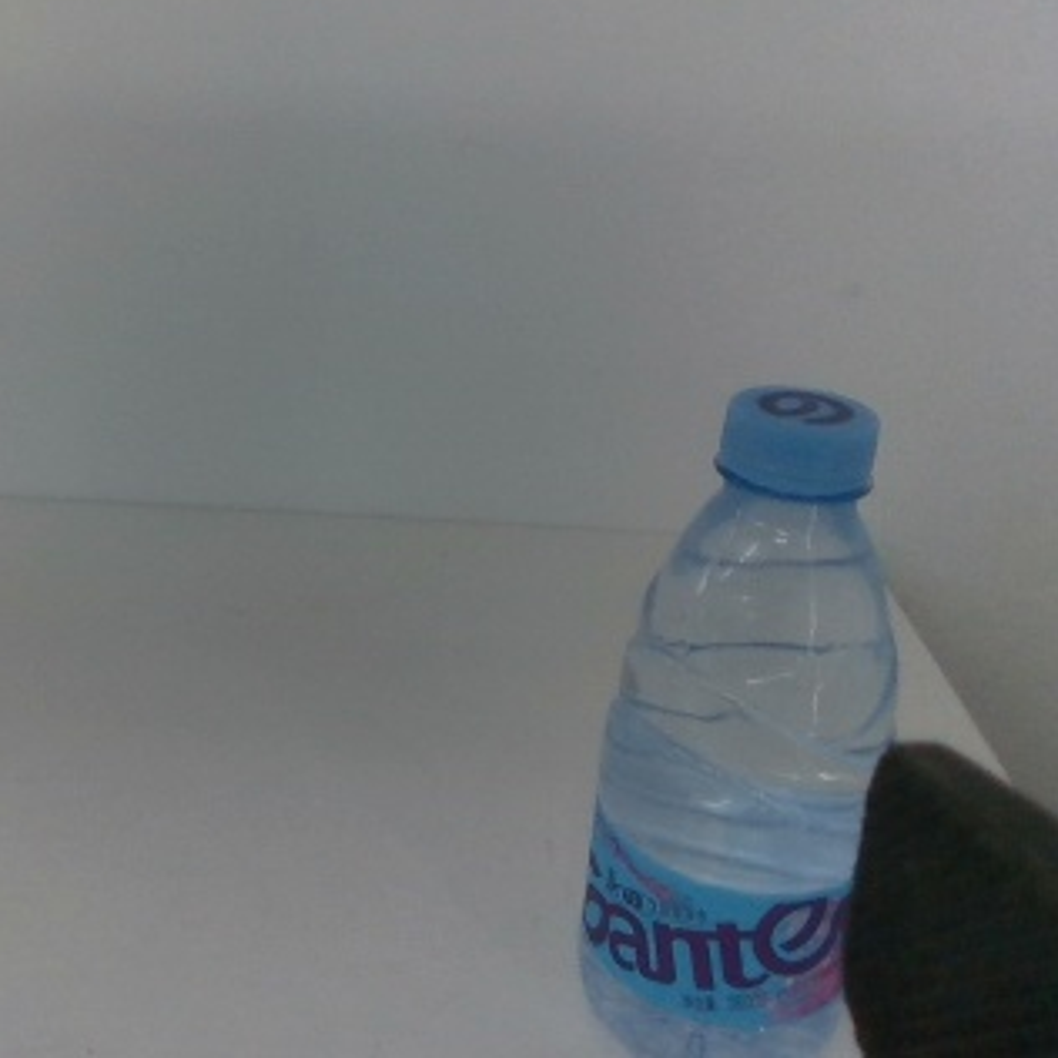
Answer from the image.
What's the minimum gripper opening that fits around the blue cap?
0.03 meters
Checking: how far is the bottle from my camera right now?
0.33 meters
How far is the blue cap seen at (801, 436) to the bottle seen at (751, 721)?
0.06 meters
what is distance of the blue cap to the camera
0.31 meters
